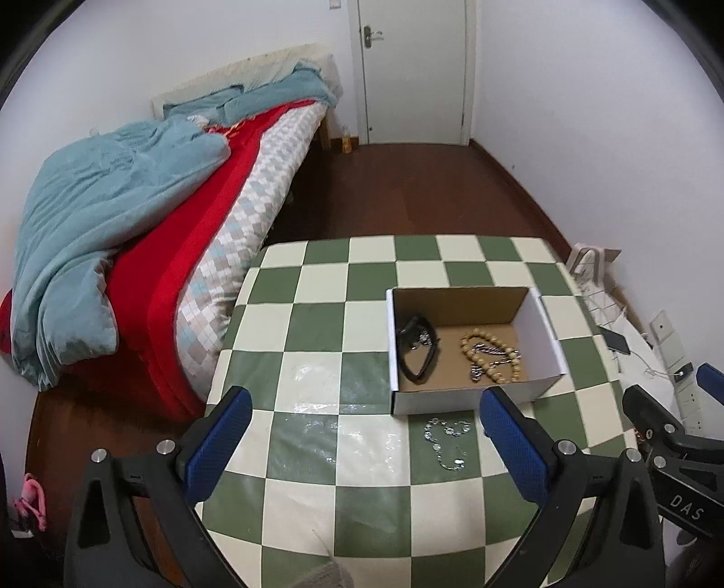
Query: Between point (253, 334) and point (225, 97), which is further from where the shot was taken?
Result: point (225, 97)
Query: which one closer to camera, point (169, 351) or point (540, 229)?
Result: point (169, 351)
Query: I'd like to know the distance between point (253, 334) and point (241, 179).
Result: approx. 476 mm
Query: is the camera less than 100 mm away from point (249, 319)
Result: no
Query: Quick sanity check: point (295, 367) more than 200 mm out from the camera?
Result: yes
